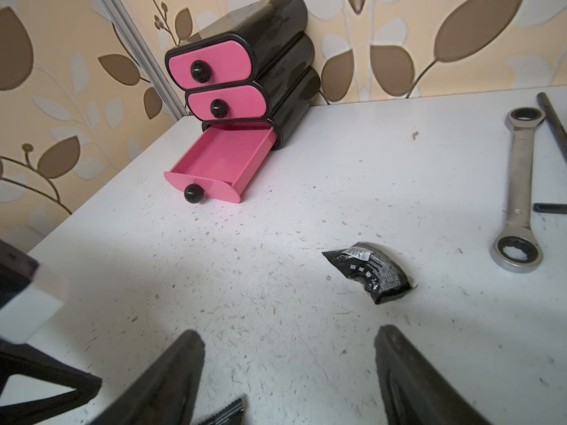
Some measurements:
Question: Along the viewing direction, how far away is the surface at (68,140)? Tell me briefly.
Answer: 23.1 in from the camera.

Question: What distance separates the wrench at (520,184) from the camera? Answer in a sentence.
Answer: I'd say 9.8 in.

Question: What is the true 3D distance from the wrench at (520,184) to the cabinet at (270,48)? Tell me briefly.
Answer: Best guess: 14.2 in.

Question: Compare the depth of the surface at (203,56) and the surface at (29,22); which is closer to the camera? Tell me briefly.
Answer: The surface at (203,56), I think.

Question: How far does the cabinet at (270,48) lie from the point of view of this shot? Answer in a sentence.
Answer: It's 14.3 in away.

